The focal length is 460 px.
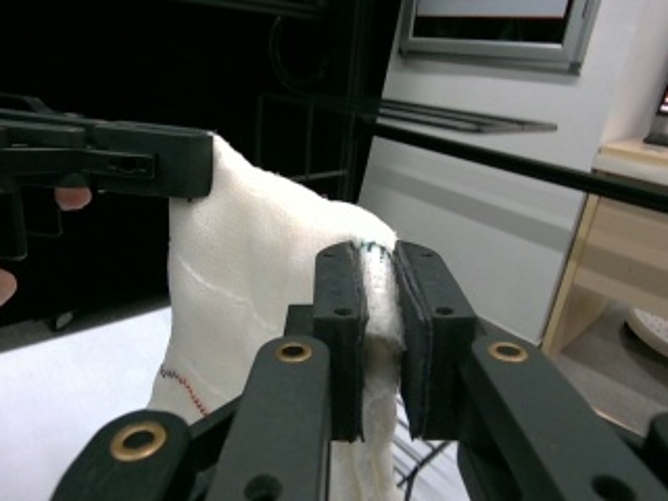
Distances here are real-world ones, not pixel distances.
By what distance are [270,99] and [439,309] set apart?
1.503 m

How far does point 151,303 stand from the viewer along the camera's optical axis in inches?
66.87

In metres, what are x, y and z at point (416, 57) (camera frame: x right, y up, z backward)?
(0.289, 0.677, -1.585)

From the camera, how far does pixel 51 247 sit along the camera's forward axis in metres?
1.377

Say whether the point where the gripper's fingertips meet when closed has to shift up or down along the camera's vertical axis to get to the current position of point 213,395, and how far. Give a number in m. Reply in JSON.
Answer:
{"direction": "down", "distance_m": 0.048}

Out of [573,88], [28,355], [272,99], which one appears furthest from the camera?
[272,99]

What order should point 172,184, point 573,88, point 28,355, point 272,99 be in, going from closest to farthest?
point 172,184 < point 28,355 < point 573,88 < point 272,99

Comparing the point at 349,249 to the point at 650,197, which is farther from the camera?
the point at 650,197

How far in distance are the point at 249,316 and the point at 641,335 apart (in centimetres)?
188.0

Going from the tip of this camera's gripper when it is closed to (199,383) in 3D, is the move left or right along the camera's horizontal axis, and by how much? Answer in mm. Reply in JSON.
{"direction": "left", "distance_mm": 60}

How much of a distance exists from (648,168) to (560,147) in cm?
23.0

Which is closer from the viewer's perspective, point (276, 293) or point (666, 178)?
point (276, 293)

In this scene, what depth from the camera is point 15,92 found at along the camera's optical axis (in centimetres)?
106.0

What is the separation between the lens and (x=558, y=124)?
1.289 metres

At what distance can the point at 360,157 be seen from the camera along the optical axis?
5.232 feet

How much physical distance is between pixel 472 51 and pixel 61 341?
54.41 inches

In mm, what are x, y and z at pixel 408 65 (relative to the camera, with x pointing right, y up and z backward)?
(265, 660, -1615)

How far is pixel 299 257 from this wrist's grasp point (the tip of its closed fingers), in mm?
26

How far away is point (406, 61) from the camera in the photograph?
1.620 m

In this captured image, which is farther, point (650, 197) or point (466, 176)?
point (466, 176)

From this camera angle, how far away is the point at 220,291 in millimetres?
160

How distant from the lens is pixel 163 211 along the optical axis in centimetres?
156.6

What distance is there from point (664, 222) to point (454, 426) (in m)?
1.407

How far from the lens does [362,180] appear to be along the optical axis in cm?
165.3

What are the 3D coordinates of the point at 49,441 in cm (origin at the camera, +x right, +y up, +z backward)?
(-22.4, -15.0, -35.5)

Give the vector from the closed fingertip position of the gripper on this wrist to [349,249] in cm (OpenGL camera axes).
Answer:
(-0.5, 0.7, 0.2)

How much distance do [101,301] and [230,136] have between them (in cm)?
72.5
